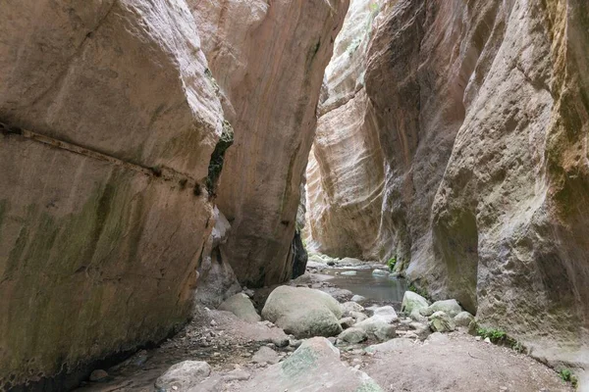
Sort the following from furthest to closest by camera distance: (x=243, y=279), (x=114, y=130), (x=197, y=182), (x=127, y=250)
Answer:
1. (x=243, y=279)
2. (x=197, y=182)
3. (x=127, y=250)
4. (x=114, y=130)

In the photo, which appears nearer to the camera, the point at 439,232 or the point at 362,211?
the point at 439,232

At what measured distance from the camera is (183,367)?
4.00 meters

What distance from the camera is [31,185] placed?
2.96 metres

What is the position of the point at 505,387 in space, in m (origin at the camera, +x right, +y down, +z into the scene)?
(1.88, 1.71, 3.51)

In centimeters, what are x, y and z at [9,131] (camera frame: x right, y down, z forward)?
(-197, -45, 272)

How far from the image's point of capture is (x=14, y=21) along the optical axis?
246 cm

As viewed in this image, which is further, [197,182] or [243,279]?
[243,279]

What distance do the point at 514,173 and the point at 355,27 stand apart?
95.4 ft

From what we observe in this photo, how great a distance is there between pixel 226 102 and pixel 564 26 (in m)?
5.87

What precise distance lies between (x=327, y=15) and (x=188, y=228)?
7.84m

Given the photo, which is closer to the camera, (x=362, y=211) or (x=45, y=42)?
(x=45, y=42)

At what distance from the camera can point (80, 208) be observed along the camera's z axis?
3404mm

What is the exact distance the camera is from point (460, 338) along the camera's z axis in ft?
16.9

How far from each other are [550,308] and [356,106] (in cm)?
2343

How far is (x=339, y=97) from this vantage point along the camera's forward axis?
1138 inches

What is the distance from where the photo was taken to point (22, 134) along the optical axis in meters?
2.79

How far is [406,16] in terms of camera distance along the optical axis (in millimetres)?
13906

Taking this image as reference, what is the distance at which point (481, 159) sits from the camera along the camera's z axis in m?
6.12

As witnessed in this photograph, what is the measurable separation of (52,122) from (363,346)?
14.3 ft

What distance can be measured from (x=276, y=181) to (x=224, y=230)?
8.06ft

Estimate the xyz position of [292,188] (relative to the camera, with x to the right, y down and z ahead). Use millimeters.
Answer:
(-70, -209, 11141)

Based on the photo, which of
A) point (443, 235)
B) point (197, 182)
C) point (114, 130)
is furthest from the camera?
point (443, 235)
